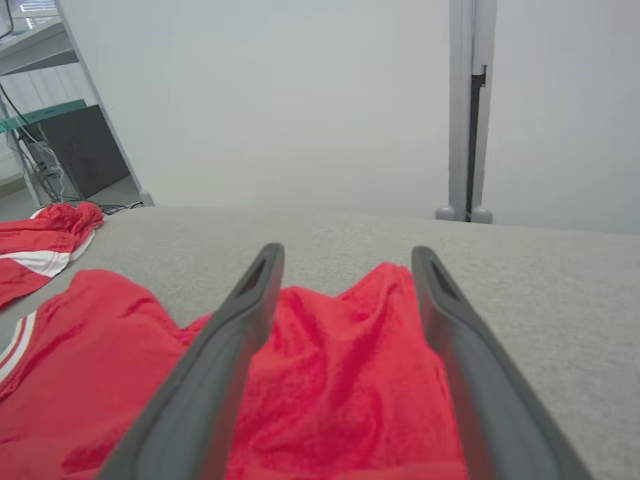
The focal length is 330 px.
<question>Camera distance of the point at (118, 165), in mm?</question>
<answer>It's about 2114 millimeters away.</answer>
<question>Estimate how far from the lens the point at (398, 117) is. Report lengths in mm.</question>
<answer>Roughly 612 millimeters from the viewpoint.</answer>
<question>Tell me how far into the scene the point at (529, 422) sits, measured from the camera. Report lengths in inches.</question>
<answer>The point at (529, 422) sits about 2.1 inches away.</answer>
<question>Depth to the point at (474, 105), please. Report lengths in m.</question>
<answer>Around 0.545 meters.</answer>
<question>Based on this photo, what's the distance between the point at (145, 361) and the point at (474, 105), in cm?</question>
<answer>About 59.2 centimeters.</answer>
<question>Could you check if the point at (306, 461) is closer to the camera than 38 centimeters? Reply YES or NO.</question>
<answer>YES.</answer>
